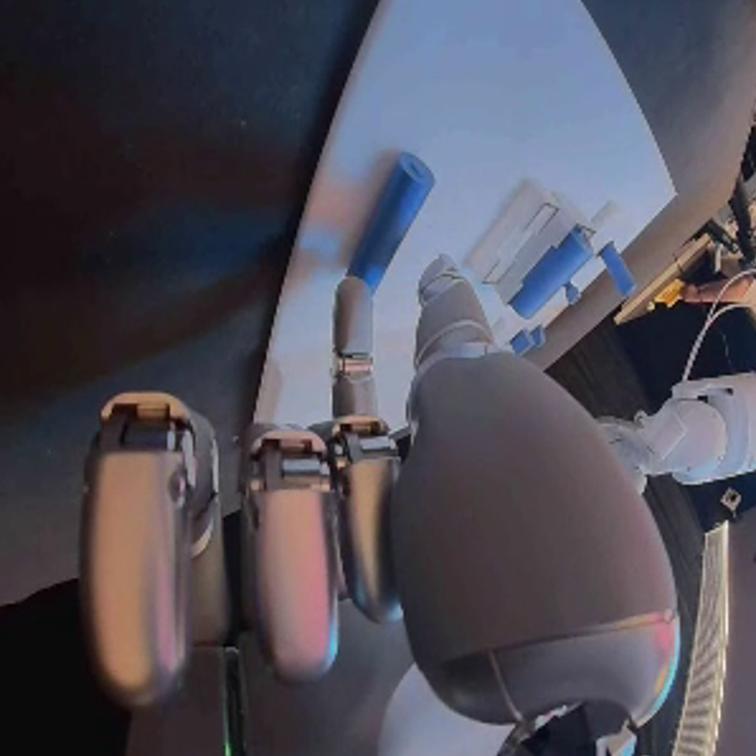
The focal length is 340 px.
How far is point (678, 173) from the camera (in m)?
0.249
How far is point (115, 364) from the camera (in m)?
0.103
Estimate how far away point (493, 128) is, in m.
0.116
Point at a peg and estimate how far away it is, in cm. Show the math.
Location: (389, 214)
Opposite edges: (360, 277), (419, 159)
Apparent size = sqrt((419 - 360)**2 + (277 - 159)**2) = 132 px
Actual size ~ 4.2 cm
Depth = focal length * actual size / apparent size = 340 * 4.2 / 132 = 10.8 cm
